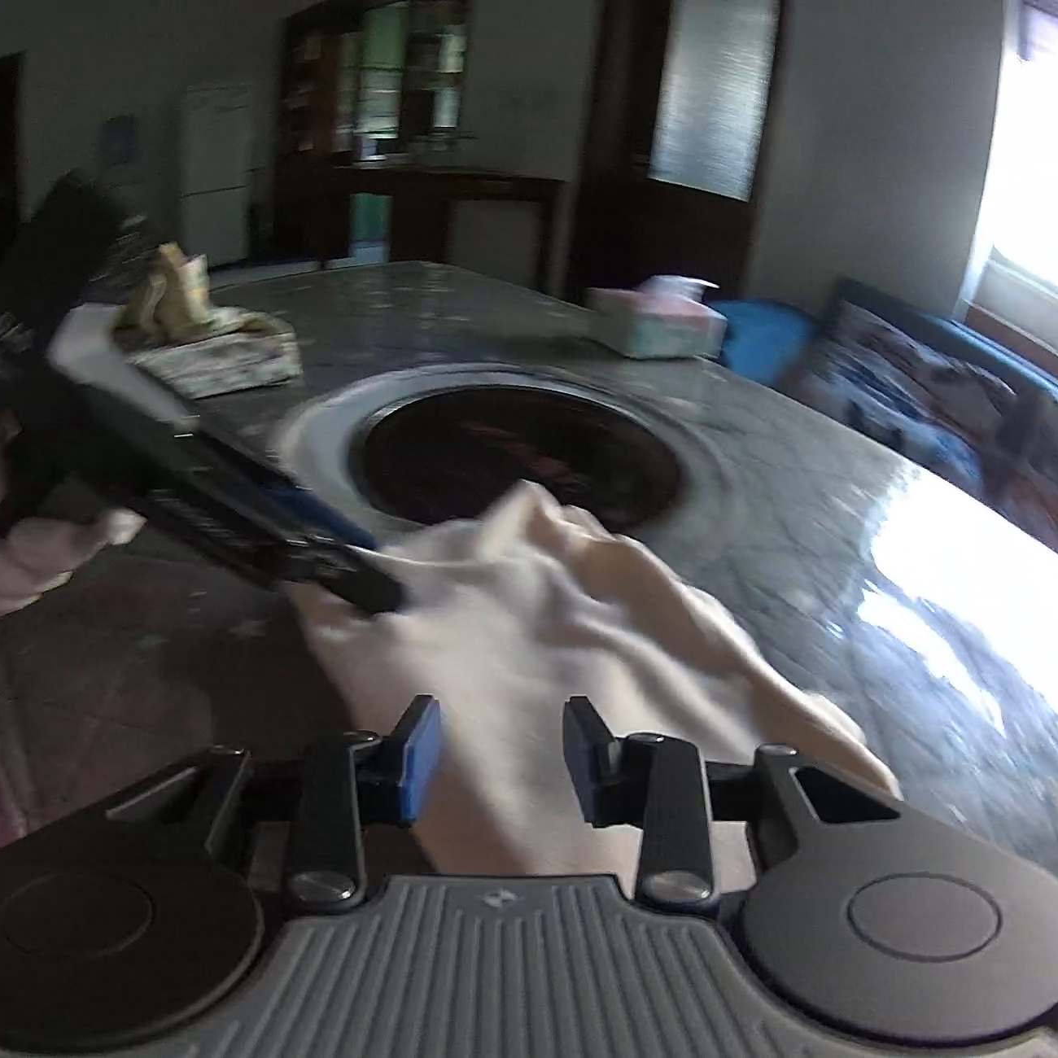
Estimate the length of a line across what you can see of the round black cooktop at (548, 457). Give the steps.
Actual size ≈ 23.2 cm
Edge pixels: (352, 450), (679, 463)
Size in the image = √((679 - 352)² + (463 - 450)²) = 327 px
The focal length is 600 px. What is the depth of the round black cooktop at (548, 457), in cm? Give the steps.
Depth = focal length · actual size / size in the image = 600 · 23.2 / 327 = 42.6 cm
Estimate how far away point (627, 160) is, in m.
2.33
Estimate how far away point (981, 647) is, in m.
0.29
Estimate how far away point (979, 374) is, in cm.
128.9
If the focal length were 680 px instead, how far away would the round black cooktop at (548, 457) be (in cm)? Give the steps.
Depth = focal length · actual size / size in the image = 680 · 23.2 / 327 = 48.2 cm
